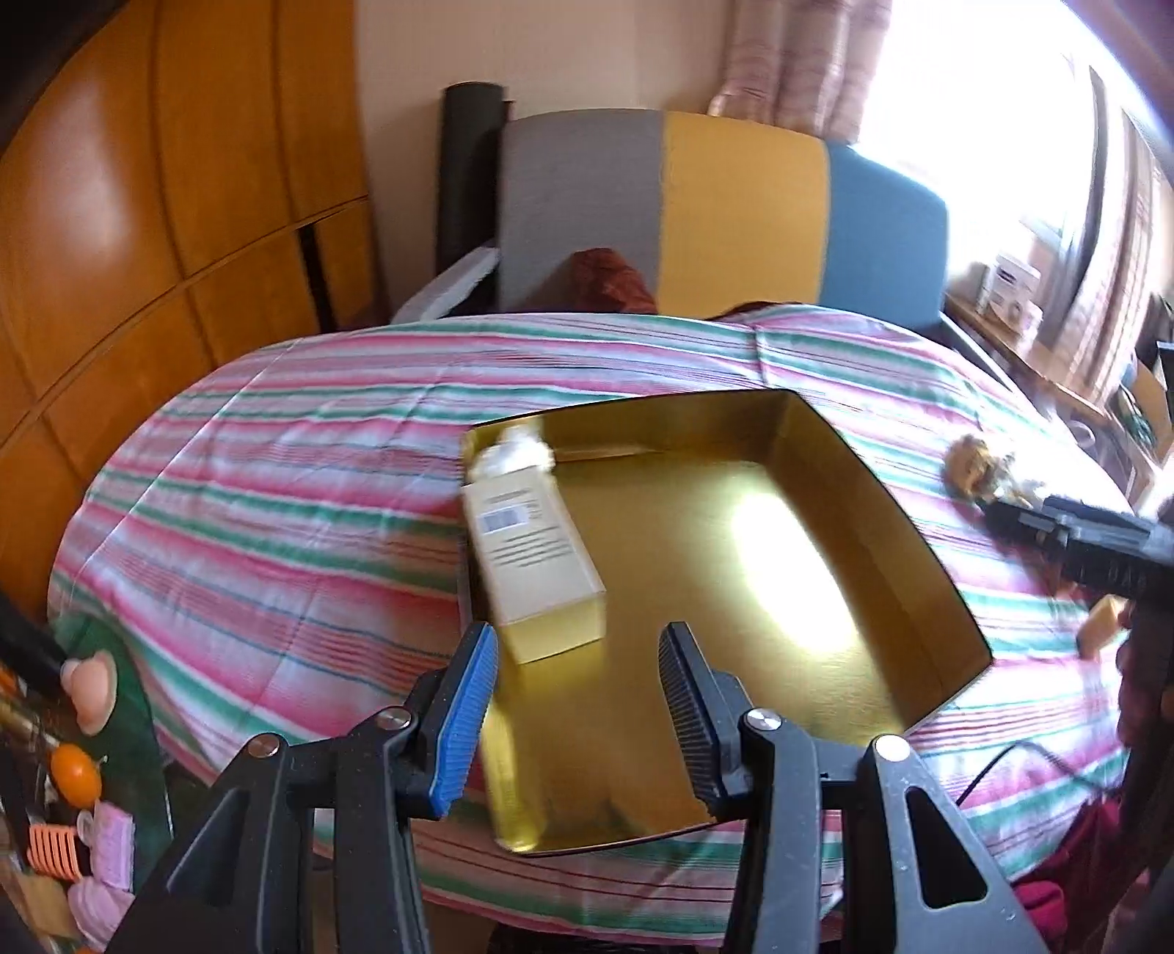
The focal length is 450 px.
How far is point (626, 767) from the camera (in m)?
0.20
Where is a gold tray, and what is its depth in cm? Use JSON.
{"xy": [897, 518], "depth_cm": 24.8}
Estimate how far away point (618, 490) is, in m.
0.34
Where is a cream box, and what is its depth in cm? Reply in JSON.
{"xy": [529, 558], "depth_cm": 22.7}
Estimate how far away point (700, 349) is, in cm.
49.2
